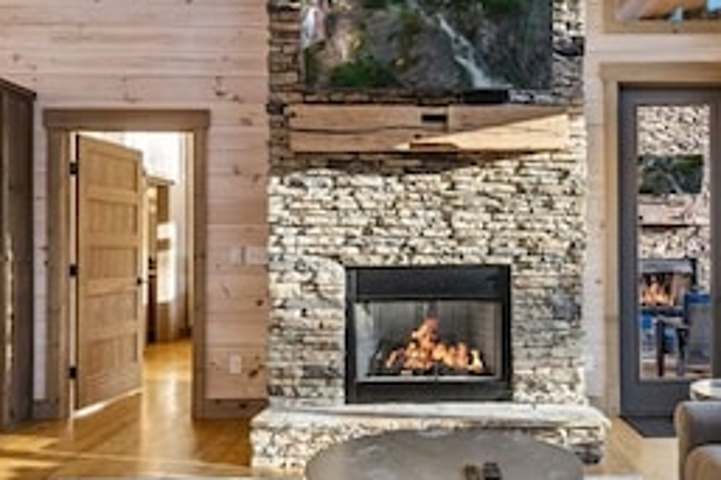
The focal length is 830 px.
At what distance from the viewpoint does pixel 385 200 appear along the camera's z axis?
486 centimetres

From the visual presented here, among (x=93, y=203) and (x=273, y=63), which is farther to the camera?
(x=93, y=203)

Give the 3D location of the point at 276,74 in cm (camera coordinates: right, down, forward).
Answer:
(-47, -96, 492)

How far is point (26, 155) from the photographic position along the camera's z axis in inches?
234

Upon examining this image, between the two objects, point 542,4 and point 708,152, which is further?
point 708,152

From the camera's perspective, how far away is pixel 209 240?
19.2 feet

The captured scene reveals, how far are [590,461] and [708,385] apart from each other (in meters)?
0.83

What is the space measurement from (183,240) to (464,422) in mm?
7347

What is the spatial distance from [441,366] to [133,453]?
72.4 inches

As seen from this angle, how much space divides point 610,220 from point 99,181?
375cm

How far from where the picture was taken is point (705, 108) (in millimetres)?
5648

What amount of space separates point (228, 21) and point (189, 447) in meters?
2.90

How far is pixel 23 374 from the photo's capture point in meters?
5.84

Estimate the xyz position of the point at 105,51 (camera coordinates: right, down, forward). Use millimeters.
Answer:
(-1745, -1304, 5986)

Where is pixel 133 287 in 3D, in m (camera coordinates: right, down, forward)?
(-1.80, 0.39, 6.88)

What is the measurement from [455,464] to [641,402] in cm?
347

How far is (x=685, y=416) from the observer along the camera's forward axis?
296 cm

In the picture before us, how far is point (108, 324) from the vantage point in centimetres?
644

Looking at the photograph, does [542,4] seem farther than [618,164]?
No

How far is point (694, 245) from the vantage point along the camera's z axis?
5652 millimetres

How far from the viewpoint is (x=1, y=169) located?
18.3 ft
